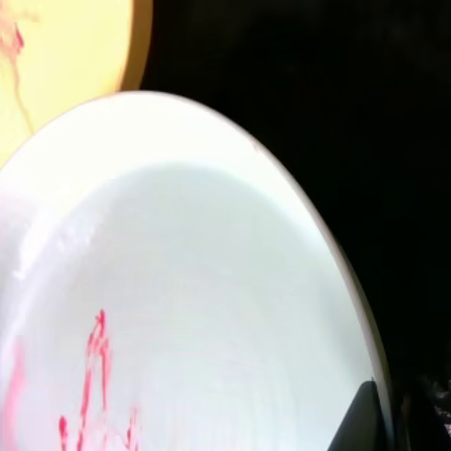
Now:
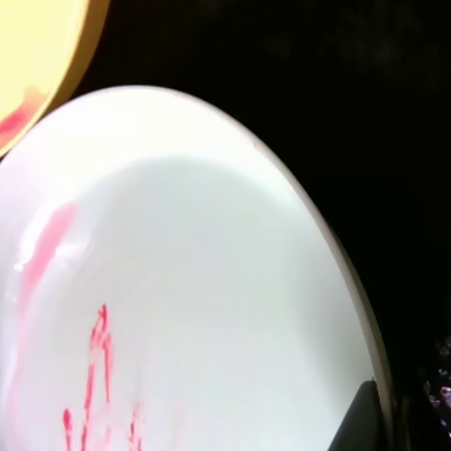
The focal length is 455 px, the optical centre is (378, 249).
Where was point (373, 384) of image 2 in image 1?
on the gripper
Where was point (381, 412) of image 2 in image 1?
on the gripper
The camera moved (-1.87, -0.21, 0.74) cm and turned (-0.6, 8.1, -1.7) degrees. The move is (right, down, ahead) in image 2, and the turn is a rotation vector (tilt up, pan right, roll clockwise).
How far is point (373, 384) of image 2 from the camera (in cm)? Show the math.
Same point in image 1: it moves with the camera, so can't triangulate
Depth ≈ 8.7 cm
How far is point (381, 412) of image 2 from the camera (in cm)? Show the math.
Same point in image 1: it moves with the camera, so can't triangulate
Depth ≈ 8.2 cm
